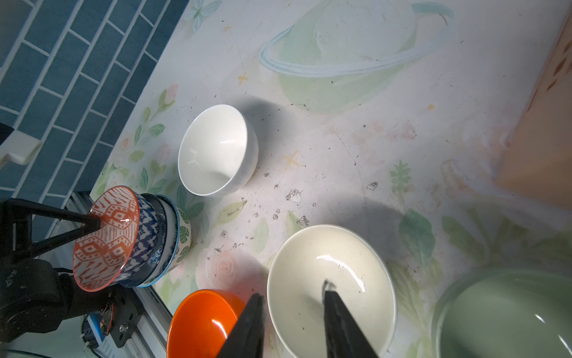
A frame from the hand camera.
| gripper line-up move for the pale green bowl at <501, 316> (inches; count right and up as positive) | 7.4, -3.4 |
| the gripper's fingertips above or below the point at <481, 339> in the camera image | above |
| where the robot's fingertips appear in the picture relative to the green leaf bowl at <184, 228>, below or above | below |
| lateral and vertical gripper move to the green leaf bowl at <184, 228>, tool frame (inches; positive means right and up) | -6.0, -3.8 |
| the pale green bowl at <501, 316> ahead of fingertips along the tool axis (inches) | 1.9 |
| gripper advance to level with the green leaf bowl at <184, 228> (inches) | 6.8 |
